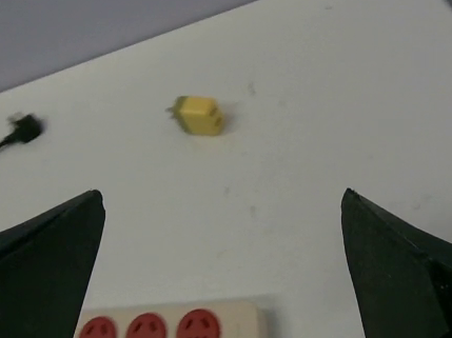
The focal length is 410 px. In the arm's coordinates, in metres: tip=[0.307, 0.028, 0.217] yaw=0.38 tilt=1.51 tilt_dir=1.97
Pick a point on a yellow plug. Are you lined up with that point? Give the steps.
Yellow plug: pixel (199, 116)
Spot straight below the gripper: (315, 333)
Offset right in the image ≈ -0.095 m
Offset up in the image ≈ 0.213 m
Image right, in the arm's axes = (cos(yaw), sin(yaw)) = (cos(0.38), sin(0.38)) = (0.929, 0.371)
Image up, in the arm's axes = (-sin(yaw), cos(yaw)) = (-0.371, 0.929)
Move = offset right × image right + offset up × image up = -0.095 × (0.929, 0.371) + 0.213 × (-0.371, 0.929) = (-0.167, 0.163) m
New position = tip + move = (0.307, 0.028) + (-0.167, 0.163) = (0.140, 0.191) m
Distance to move = √((-0.167)² + 0.163²) = 0.233 m
Lined up (within 0.02 m)? 0.233 ≥ 0.02, so no
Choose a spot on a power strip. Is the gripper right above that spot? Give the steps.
Power strip: pixel (216, 336)
Spot straight below the gripper: (315, 333)
Offset right in the image ≈ -0.069 m
Offset up in the image ≈ -0.005 m
Image right, in the arm's axes = (cos(yaw), sin(yaw)) = (cos(0.38), sin(0.38)) = (0.929, 0.371)
Image up, in the arm's axes = (-sin(yaw), cos(yaw)) = (-0.371, 0.929)
Move = offset right × image right + offset up × image up = -0.069 × (0.929, 0.371) + (-0.005) × (-0.371, 0.929) = (-0.062, -0.030) m
New position = tip + move = (0.307, 0.028) + (-0.062, -0.030) = (0.245, -0.002) m
Distance to move = √((-0.062)² + (-0.030)²) = 0.069 m
Lined up (within 0.02 m)? 0.069 ≥ 0.02, so no
